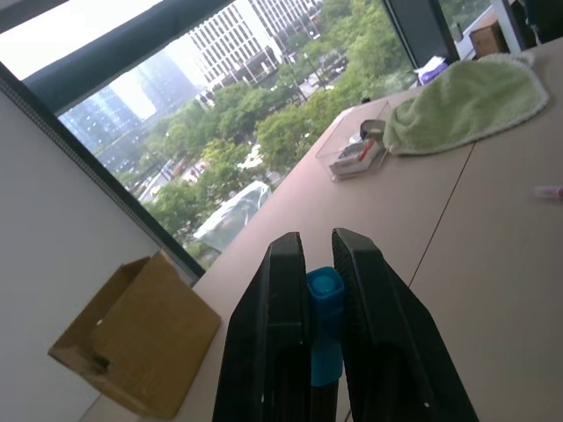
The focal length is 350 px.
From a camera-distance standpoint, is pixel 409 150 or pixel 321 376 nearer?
pixel 321 376

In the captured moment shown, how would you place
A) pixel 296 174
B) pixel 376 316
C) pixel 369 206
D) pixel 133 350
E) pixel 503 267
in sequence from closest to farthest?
pixel 376 316 → pixel 503 267 → pixel 133 350 → pixel 369 206 → pixel 296 174

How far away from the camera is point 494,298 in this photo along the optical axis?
0.877 ft

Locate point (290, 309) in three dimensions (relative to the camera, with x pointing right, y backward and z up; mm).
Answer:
(1, -65, -17)

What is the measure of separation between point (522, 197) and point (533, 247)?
0.212 ft

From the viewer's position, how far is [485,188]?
36.0cm

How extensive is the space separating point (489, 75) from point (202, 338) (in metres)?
0.518

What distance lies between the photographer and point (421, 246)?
13.83 inches

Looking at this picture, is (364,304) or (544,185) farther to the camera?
(544,185)

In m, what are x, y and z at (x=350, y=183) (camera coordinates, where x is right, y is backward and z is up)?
(0.104, -0.541, 0.050)

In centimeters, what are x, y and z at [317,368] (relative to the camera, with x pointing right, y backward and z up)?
(0.8, -8.1, -3.6)

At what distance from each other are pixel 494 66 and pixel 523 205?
0.270 m

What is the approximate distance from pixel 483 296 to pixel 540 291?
37mm

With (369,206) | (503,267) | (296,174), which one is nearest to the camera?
(503,267)

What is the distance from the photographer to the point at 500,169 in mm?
369

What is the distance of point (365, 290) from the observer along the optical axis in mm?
68

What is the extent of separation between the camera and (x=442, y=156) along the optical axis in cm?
44.7

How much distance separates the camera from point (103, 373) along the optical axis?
0.334 metres

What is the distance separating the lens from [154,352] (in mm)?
374

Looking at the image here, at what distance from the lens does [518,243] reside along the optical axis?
291mm

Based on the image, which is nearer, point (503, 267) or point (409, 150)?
point (503, 267)

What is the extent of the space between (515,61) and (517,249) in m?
0.335

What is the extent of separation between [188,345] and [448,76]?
49.3 centimetres
